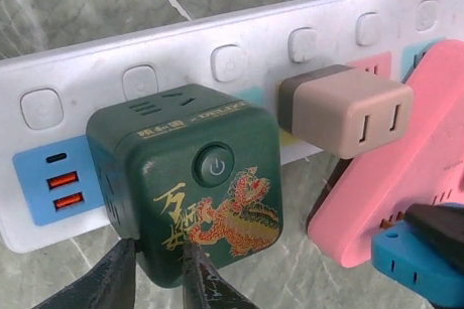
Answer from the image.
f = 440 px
How much distance separates the camera from the white power strip located at (25, 99), in centimeters?
16.8 cm
Euclidean distance, fingertips → the plug located at (343, 108), in centimeters?
9.4 cm
Left of the end effector or right of it, where's the white power strip located at (25, 99)?
left
